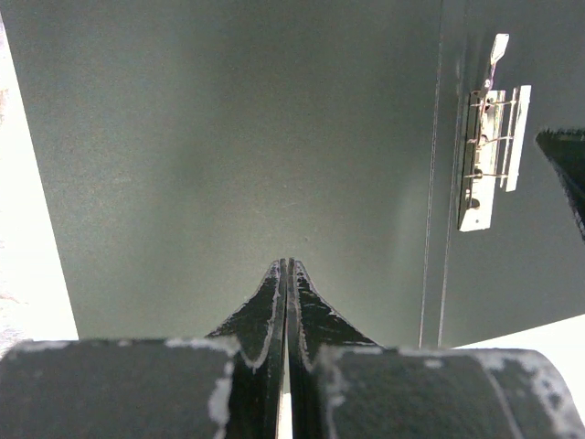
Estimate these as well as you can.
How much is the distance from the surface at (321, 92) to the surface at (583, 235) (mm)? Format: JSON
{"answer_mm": 161}
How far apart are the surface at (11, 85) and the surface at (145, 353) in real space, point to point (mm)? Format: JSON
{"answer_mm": 211}
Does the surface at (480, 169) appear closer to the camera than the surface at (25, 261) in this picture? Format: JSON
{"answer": false}
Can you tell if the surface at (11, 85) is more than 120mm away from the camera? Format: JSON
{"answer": true}
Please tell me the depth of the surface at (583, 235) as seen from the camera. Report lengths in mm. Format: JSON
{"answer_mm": 204}
